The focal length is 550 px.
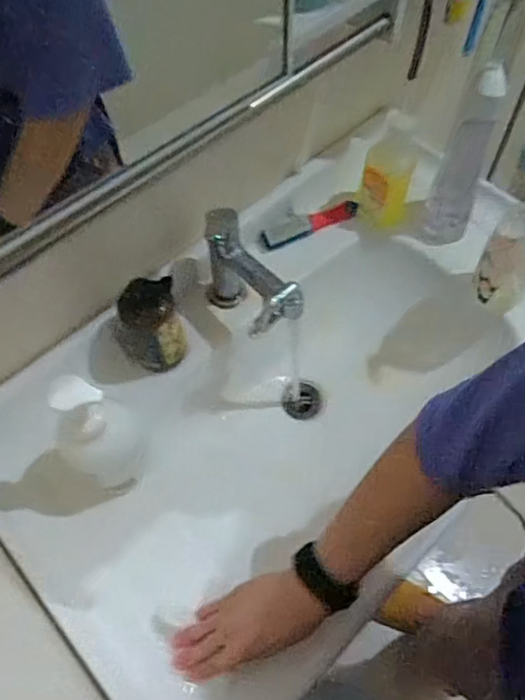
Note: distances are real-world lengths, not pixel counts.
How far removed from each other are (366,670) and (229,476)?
0.898 ft

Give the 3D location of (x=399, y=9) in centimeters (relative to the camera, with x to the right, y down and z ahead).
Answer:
(14.9, -37.3, 61.1)

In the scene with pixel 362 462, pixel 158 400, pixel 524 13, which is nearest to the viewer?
pixel 158 400

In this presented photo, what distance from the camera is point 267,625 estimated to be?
0.485 m

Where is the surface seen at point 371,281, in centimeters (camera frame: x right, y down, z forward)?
(15.7, -10.0, 80.7)

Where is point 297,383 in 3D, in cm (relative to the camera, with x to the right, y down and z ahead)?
(5.1, 5.0, 82.2)

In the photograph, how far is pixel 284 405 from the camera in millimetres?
812

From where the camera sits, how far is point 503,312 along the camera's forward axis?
0.765 meters

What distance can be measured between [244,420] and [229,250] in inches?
9.75

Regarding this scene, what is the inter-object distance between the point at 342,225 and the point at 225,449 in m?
0.372

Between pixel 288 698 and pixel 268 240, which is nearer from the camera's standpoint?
pixel 288 698

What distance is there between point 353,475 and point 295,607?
30.4 cm

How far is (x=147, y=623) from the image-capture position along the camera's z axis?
1.878 ft

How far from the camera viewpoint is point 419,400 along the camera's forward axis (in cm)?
80.7

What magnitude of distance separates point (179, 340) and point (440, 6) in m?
0.520

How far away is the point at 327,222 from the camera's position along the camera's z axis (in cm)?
82.5

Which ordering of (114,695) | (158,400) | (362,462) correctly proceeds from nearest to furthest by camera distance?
(114,695) < (158,400) < (362,462)

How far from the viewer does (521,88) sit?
3.718 ft

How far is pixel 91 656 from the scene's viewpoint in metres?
0.537

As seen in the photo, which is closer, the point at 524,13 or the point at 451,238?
the point at 451,238

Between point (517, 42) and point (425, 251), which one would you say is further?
point (517, 42)

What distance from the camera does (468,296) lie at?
0.782 meters

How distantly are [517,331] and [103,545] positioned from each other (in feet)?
1.970
